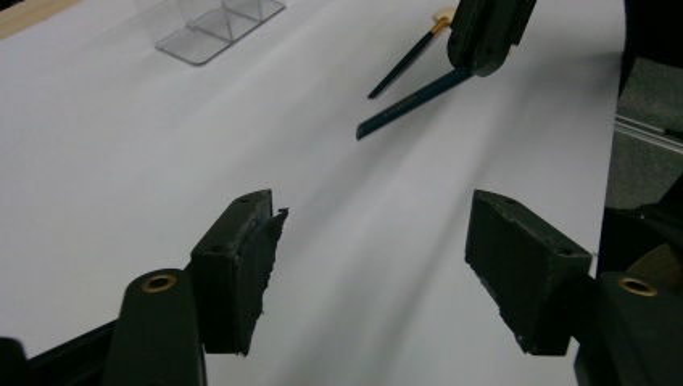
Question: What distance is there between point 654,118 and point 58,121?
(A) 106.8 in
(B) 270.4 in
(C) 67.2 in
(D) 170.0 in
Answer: (C)

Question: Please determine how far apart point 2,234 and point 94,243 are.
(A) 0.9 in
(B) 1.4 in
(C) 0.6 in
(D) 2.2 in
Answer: (D)

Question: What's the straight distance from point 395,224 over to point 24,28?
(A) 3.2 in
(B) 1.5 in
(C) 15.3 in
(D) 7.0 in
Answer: (C)

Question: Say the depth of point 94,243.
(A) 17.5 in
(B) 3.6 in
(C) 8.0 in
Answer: (C)

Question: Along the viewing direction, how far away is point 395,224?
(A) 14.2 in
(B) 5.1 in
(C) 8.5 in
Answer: (C)

